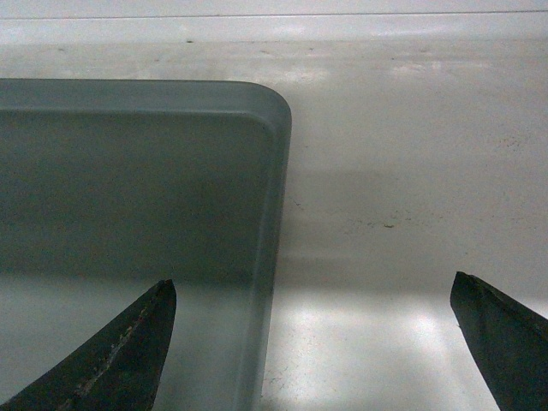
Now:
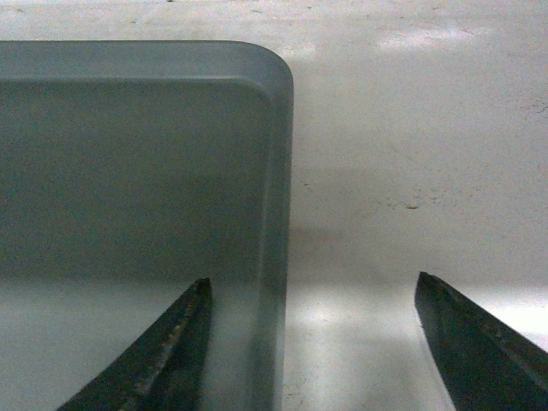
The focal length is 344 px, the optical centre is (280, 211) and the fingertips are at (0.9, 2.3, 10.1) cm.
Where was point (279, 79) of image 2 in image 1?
[279, 113]
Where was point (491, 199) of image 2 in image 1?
[459, 220]
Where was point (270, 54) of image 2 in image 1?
[271, 92]
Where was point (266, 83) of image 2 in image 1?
[268, 117]
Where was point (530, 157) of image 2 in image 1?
[497, 185]
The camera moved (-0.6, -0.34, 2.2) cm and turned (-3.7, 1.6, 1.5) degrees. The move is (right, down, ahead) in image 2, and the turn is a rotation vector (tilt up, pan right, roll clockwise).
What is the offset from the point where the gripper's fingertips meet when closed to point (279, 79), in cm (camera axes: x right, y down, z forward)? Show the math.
In image 1: (279, 113)
Lens distortion: small, but there's too little parallax to triangulate reliably
Estimated depth ≈ 16.1 cm
Right of the camera = (x - centre x) × depth / focal length = (279 - 280) × 16.1 / 344 = 0.0 cm
Down from the camera = (y - centre y) × depth / focal length = (79 - 211) × 16.1 / 344 = -6.2 cm
From the fingertips = (right, down, depth) - fingertips = (0.0, -6.2, 16.1) - (0.9, 2.3, 10.1) = (-0.9, -8.5, 6.0) cm
Is that point where the fingertips would close? no
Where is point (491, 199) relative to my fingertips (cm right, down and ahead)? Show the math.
In image 1: (459, 220)
Lens distortion: small
Corrected for the turn = (459, 220) rotated by (3.7, -1.6, -1.5) degrees = (447, 193)
Disparity in x = 447 - 491 = -44 px
Pixels from centre = 447 - 280 = 167 px
Depth = (focal length × move right - pixels from centre × move ahead) / disparity = (344 × (-0.6) - 167 × 2.2) / (-44) = (-206.4 - 367.4) / (-44) = -573.8 / (-44) = 13.0 cm
Right of the camera = (x - centre x) × depth / focal length = (491 - 280) × 13.0 / 344 = 8.0 cm
Down from the camera = (y - centre y) × depth / focal length = (199 - 211) × 13.0 / 344 = -0.5 cm
From the fingertips = (right, down, depth) - fingertips = (8.0, -0.5, 13.0) - (0.9, 2.3, 10.1) = (7.1, -2.8, 2.9) cm
Is that point where the fingertips would close? no
